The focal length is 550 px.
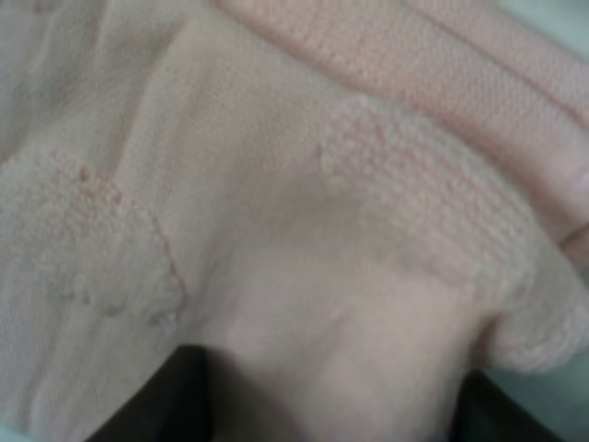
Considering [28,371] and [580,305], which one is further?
[28,371]

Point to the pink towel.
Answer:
(304, 230)

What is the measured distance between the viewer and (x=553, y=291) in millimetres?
91

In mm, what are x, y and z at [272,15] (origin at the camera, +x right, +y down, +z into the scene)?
(-4, -38, 100)

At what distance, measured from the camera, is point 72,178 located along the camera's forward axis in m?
0.114

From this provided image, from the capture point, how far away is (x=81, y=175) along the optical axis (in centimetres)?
11.4

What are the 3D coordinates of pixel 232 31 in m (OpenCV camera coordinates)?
(-0.011, -0.035, 0.100)

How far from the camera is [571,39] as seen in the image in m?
0.091

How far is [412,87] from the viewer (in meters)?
0.098

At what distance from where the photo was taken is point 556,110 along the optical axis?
3.66 inches

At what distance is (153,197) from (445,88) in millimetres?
59

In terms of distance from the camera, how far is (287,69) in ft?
0.323

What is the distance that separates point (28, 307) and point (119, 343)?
0.022 metres

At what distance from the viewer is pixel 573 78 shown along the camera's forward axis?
0.092 meters

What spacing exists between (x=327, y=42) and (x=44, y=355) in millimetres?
93

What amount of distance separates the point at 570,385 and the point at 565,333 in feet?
0.042
